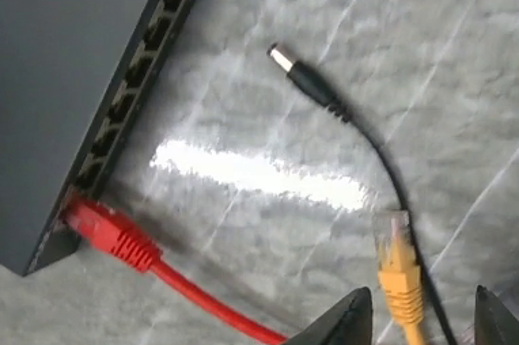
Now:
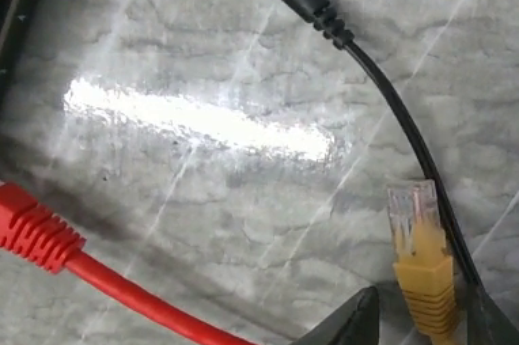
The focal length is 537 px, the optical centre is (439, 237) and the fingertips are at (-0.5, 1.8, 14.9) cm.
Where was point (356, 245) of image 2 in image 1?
[348, 260]
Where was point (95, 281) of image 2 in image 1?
[168, 280]
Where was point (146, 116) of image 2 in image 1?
[209, 168]
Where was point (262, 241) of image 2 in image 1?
[282, 256]
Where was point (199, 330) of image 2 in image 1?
[236, 320]
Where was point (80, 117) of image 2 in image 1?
[166, 169]
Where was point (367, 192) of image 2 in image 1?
[355, 222]
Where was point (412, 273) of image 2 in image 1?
[391, 277]
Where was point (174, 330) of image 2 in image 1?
[219, 319]
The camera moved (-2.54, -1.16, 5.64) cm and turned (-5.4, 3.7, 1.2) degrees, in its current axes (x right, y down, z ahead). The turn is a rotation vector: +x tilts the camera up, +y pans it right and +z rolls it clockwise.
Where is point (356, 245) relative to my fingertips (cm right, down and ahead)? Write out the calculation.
In image 1: (348, 260)
Lens distortion: small
With the camera's turn undone = (348, 260) rotated by (5.4, -3.7, -1.2) degrees = (312, 212)
Shift in x = 312 − 356 = -44 px
Pixels from centre = 312 − 439 = -127 px
Depth = (focal length × move right − pixels from centre × move ahead) / shift = (537 × (-2.54) − (-127) × 5.64) / (-44) = (-1363.98 − (-716.28)) / (-44) = -647.7 / (-44) = 14.7 cm
Right of the camera = (x − centre x) × depth / focal length = (356 − 439) × 14.7 / 537 = -2.3 cm
Down from the camera = (y − centre y) × depth / focal length = (245 − 237) × 14.7 / 537 = 0.2 cm
Offset = (right, down, depth) − fingertips = (-2.3, 0.2, 14.7) − (-0.5, 1.8, 14.9) = (-1.8, -1.6, -0.2) cm
Would the fingertips close on that exact spot? maybe
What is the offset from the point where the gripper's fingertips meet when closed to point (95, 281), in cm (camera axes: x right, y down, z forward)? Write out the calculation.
In image 1: (168, 280)
Lens distortion: small
With the camera's turn undone = (168, 280) rotated by (5.4, -3.7, -1.2) degrees = (125, 236)
Shift in y = 236 − 281 = -45 px
Pixels from centre = 236 − 237 = -1 px
Depth = (focal length × move down − pixels from centre × move ahead) / shift = (537 × (-1.16) − (-1) × 5.64) / (-45) = (-622.92 − (-5.64)) / (-45) = -617.28 / (-45) = 13.7 cm
Right of the camera = (x − centre x) × depth / focal length = (95 − 439) × 13.7 / 537 = -8.8 cm
Down from the camera = (y − centre y) × depth / focal length = (281 − 237) × 13.7 / 537 = 1.1 cm
Offset = (right, down, depth) − fingertips = (-8.8, 1.1, 13.7) − (-0.5, 1.8, 14.9) = (-8.3, -0.7, -1.2) cm
Would the fingertips close on that exact spot? no
